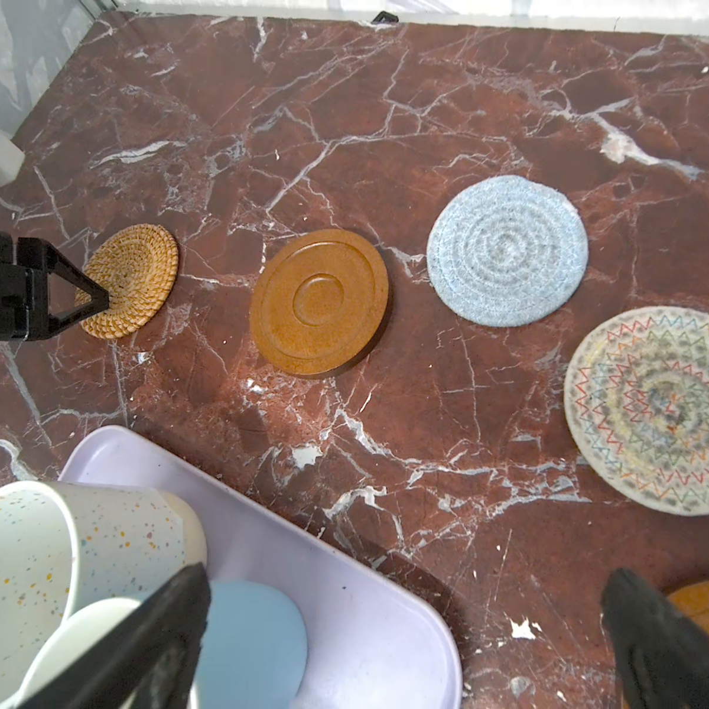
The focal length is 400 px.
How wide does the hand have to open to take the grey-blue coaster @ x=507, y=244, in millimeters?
106 millimetres
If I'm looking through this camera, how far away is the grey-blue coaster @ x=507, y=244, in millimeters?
272 millimetres
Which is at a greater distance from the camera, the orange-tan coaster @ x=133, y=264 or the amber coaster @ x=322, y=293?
the orange-tan coaster
